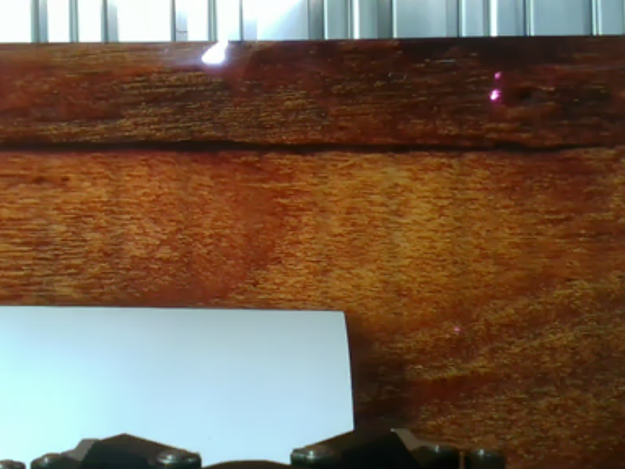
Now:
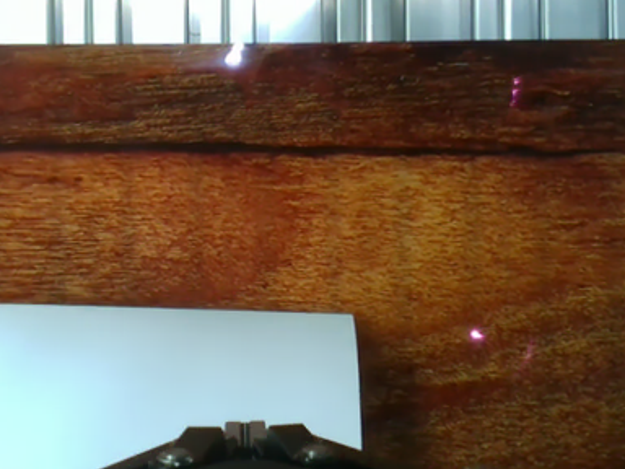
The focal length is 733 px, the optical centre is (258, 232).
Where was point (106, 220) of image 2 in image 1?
[94, 220]
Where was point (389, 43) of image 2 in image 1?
[377, 40]
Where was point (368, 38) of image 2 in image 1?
[355, 35]
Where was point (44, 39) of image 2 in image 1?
[29, 38]
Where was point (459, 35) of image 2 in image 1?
[446, 31]
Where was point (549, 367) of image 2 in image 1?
[537, 360]
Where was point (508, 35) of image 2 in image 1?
[494, 31]
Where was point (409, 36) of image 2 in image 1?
[396, 33]
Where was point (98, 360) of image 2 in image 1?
[88, 361]
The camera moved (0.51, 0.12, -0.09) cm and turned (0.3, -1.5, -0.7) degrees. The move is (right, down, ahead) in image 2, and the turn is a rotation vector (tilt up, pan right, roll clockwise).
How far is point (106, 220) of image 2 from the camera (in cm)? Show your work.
Match in image 1: (94, 220)
Lens distortion: small
With the camera's turn undone = (94, 220) rotated by (-0.3, 1.5, 0.7) degrees = (114, 222)
Disparity in x = 114 - 106 = 8 px, too small to triangulate
Depth: about 42.2 cm
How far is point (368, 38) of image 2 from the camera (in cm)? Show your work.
Match in image 1: (355, 35)
Lens distortion: small
With the camera's turn undone = (355, 35) rotated by (-0.3, 1.5, 0.7) degrees = (377, 40)
Disparity in x = 377 - 368 = 9 px, too small to triangulate
Depth: about 42.2 cm
